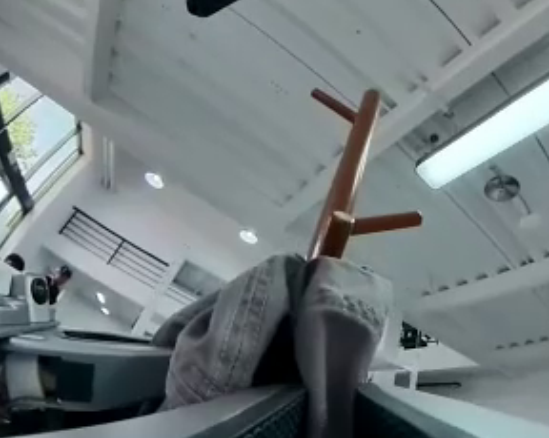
- range to the spot at pixel (82, 309): 7.66 metres
- the spot at pixel (105, 160) distance from viewpoint: 7.03 metres
- the spot at pixel (490, 292) z-depth: 2.27 metres
- spatial distance the spot at pixel (353, 23) to the spot at pixel (105, 160): 7.36 metres
